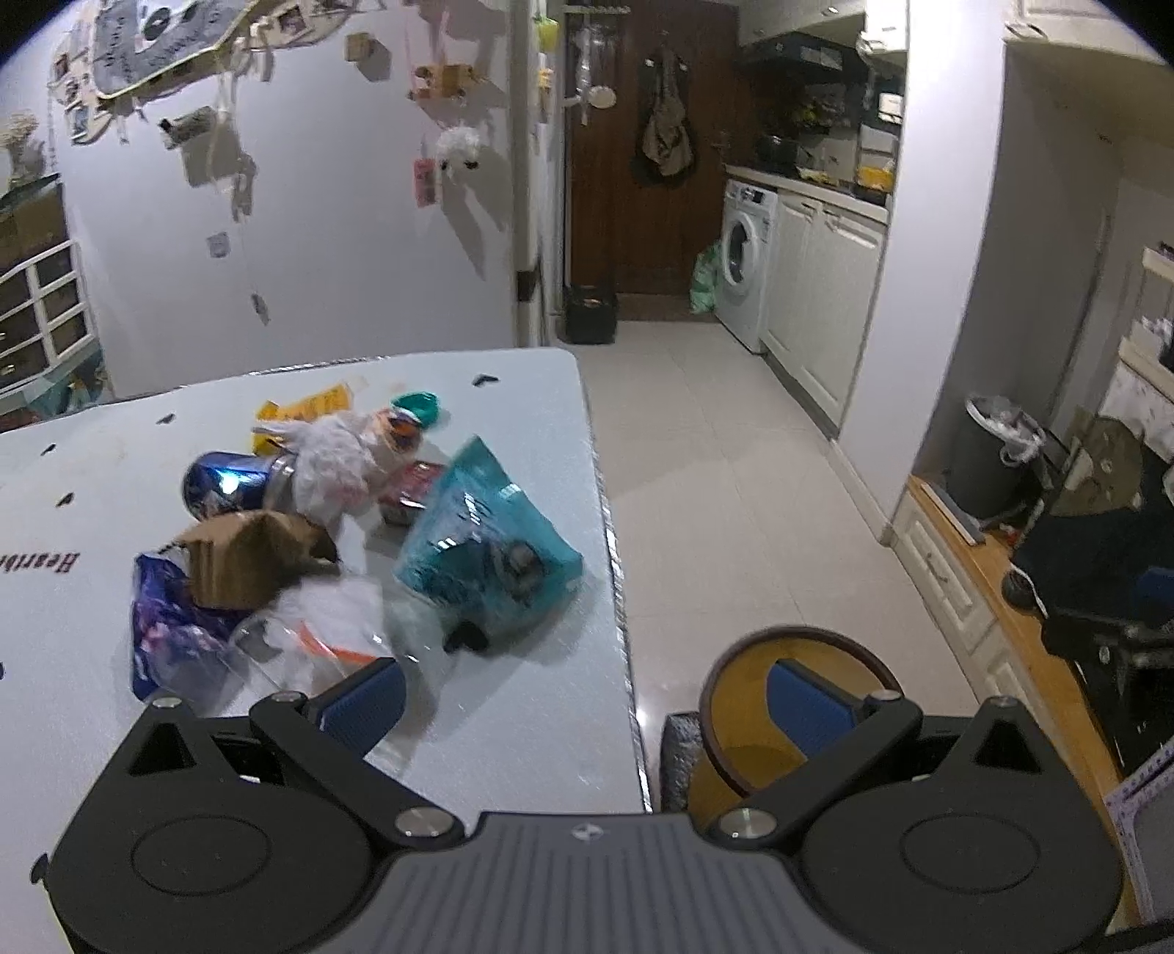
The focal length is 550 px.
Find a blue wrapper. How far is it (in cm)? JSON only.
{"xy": [483, 555], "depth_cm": 28.6}
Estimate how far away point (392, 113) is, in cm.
78.3
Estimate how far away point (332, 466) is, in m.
0.31
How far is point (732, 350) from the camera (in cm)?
259.0
